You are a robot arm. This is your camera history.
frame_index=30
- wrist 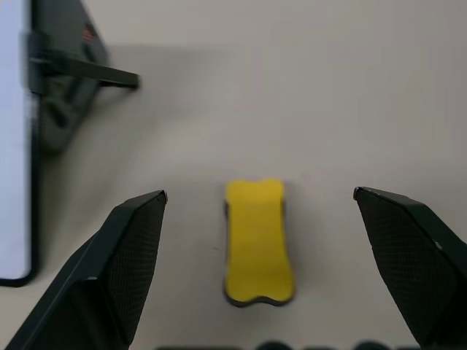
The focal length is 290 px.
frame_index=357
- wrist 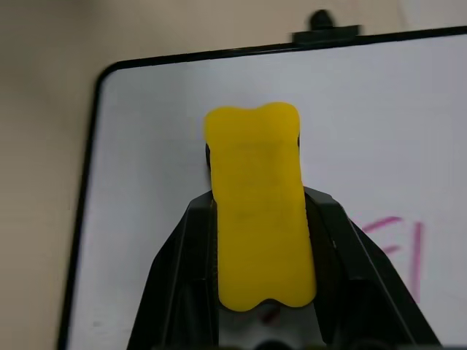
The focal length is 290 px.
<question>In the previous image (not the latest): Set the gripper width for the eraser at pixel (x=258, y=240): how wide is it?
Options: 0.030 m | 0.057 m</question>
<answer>0.030 m</answer>
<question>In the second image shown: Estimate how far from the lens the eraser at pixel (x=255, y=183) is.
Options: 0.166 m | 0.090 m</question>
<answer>0.090 m</answer>
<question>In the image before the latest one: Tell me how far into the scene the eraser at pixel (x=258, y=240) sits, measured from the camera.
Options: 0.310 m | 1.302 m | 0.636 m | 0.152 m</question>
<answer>0.152 m</answer>
